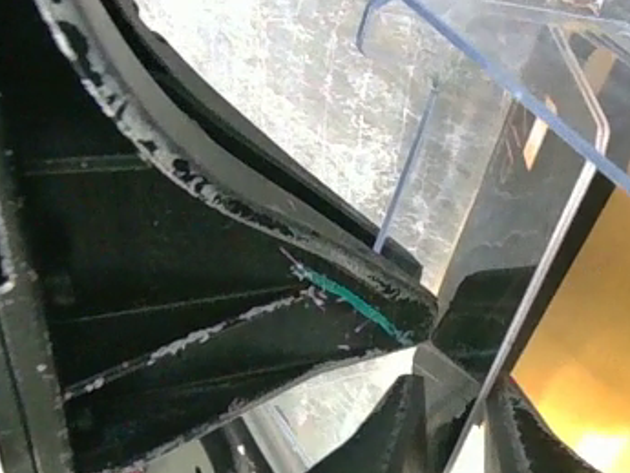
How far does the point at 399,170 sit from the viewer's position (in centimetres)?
22.5

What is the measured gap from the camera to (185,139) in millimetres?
121

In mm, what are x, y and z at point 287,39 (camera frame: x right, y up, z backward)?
(-7, 63, -264)

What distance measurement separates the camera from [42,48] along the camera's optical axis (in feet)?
0.349

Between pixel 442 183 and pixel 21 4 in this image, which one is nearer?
pixel 21 4

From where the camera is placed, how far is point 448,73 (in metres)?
0.203

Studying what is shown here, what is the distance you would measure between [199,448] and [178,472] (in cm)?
3.0

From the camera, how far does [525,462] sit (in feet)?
0.304

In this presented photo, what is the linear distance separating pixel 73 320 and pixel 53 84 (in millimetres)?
43

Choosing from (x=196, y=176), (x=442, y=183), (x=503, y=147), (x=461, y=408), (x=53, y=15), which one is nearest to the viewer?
(x=53, y=15)

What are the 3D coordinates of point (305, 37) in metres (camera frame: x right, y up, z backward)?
(-0.001, 0.061, -0.255)

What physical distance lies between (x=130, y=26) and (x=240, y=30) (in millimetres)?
159

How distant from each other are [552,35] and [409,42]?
0.058m

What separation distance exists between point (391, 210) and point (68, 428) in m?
0.112

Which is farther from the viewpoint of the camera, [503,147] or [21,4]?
[503,147]

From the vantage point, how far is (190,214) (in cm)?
13.4

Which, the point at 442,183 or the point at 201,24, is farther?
the point at 201,24

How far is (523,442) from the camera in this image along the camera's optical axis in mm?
100

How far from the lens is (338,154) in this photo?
0.815 ft

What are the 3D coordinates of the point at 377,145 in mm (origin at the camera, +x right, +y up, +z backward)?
(19, 26, -232)

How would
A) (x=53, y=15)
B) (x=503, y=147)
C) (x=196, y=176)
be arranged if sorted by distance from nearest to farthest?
(x=53, y=15) < (x=196, y=176) < (x=503, y=147)

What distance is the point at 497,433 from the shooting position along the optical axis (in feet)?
0.346

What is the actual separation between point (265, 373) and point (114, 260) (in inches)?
1.69
